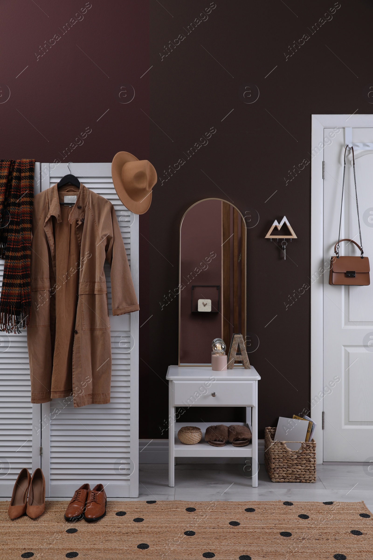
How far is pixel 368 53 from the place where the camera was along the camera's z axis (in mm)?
2625

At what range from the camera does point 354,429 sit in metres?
2.60

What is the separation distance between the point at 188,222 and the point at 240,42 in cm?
126

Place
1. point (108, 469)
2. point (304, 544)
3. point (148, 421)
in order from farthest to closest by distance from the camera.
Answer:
point (148, 421) → point (108, 469) → point (304, 544)

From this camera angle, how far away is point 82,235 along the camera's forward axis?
6.69 ft

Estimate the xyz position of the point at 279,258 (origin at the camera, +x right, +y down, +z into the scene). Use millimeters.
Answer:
(634, -148, 2643)

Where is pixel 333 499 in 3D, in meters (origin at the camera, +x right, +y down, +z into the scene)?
(0.79, 1.18, 2.09)

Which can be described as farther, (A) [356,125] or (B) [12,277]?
(A) [356,125]

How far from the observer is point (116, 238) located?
2.04 meters

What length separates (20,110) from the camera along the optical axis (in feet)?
8.69

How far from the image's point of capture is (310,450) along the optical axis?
7.50 feet

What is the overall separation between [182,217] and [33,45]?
5.08 feet

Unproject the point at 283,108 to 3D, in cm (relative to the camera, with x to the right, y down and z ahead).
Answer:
(66, -116, 264)

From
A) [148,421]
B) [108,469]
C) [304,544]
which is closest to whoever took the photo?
[304,544]

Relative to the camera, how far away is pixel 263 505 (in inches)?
79.3

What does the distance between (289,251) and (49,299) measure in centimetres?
157

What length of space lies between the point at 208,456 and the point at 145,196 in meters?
1.48

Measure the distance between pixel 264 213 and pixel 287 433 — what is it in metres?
1.43

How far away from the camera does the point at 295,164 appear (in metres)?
2.64

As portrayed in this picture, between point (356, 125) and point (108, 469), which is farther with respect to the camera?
point (356, 125)

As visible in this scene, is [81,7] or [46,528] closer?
[46,528]

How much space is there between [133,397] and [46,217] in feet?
3.48

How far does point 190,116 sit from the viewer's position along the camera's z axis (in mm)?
2635
